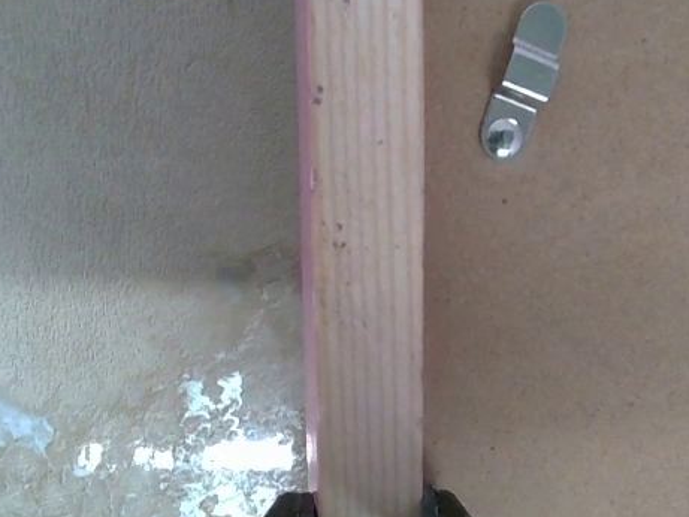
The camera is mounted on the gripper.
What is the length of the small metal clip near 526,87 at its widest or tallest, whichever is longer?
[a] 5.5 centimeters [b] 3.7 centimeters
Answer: [b]
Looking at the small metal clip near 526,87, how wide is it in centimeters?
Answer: 1.2 centimeters
